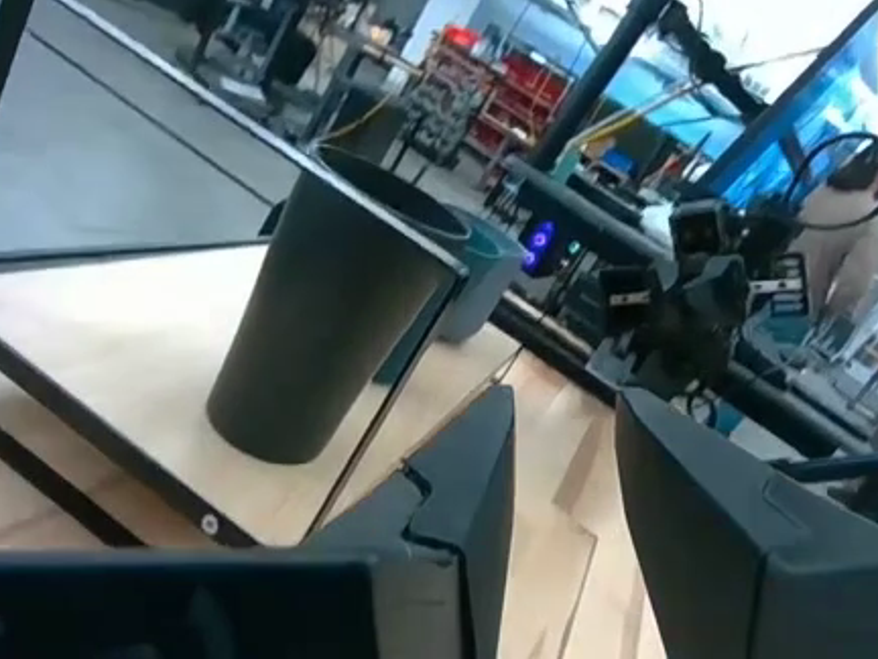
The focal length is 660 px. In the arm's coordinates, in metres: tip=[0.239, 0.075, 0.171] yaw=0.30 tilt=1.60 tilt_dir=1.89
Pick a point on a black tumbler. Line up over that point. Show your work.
Black tumbler: pixel (350, 279)
Where the gripper would land: below the image
Error right in the image: about -0.052 m
Error up in the image: about 0.161 m
Image right, in the arm's axes = (cos(yaw), sin(yaw)) = (cos(0.30), sin(0.30)) = (0.955, 0.296)
Image up, in the arm's axes = (-sin(yaw), cos(yaw)) = (-0.296, 0.955)
Move = error right * image right + error up * image up = -0.052 * (0.955, 0.296) + 0.161 * (-0.296, 0.955) = (-0.097, 0.138) m
Target = tip + move = (0.239, 0.075) + (-0.097, 0.138) = (0.142, 0.213) m
Distance to move = sqrt((-0.097)^2 + 0.138^2) = 0.169 m
Lined up already (within 0.02 m)? 0.169 >= 0.02, so no
